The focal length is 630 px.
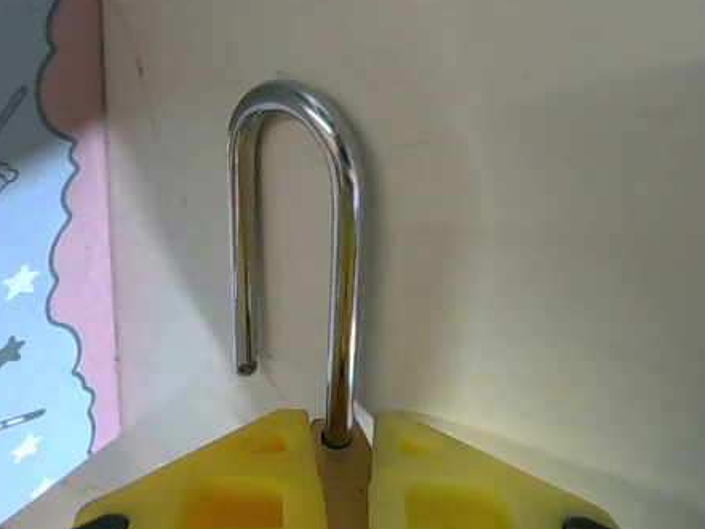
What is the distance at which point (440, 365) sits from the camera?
0.088 meters

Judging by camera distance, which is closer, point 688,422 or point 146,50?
point 688,422

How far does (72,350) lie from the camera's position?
0.425ft

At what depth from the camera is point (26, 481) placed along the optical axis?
0.443 feet

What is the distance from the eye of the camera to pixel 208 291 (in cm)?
11.3

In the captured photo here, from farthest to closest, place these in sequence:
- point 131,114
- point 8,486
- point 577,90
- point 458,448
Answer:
point 8,486, point 131,114, point 458,448, point 577,90

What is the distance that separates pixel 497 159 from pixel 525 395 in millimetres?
31

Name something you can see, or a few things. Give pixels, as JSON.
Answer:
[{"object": "padlock", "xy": [341, 469]}]

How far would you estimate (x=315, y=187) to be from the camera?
8.6 cm

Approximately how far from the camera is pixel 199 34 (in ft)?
0.282

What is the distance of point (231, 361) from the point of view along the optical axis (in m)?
0.119

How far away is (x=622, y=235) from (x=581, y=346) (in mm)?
15

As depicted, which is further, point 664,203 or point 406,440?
point 406,440

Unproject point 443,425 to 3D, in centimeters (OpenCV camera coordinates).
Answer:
(1.3, 2.3, 9.3)

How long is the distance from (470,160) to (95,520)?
5.5 cm

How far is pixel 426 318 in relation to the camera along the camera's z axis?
8.5 cm

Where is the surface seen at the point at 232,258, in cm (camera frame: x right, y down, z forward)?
(-2.0, -0.1, 10.4)
